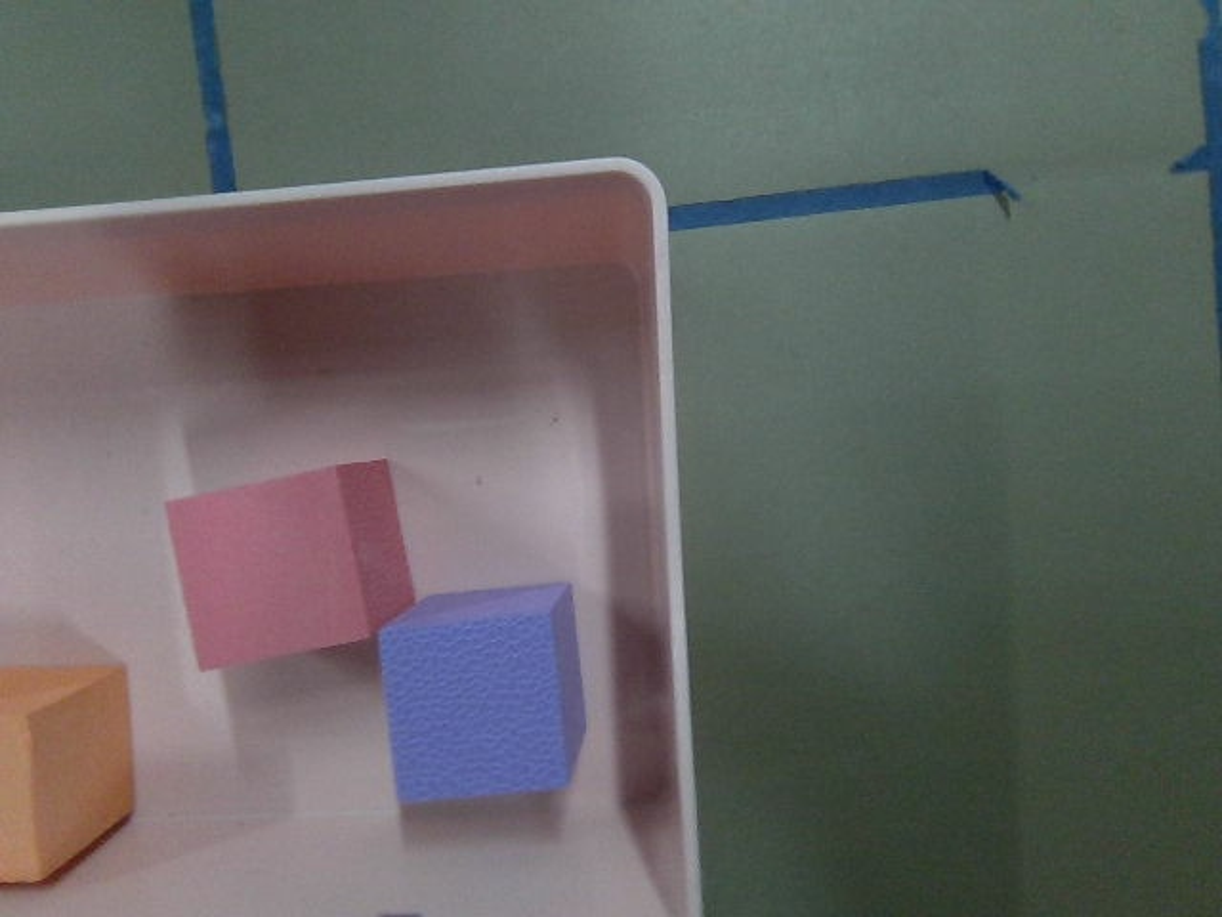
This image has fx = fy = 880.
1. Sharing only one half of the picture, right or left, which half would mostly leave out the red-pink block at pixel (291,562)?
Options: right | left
right
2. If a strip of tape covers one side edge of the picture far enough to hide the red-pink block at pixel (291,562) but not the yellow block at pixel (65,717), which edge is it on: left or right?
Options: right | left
right
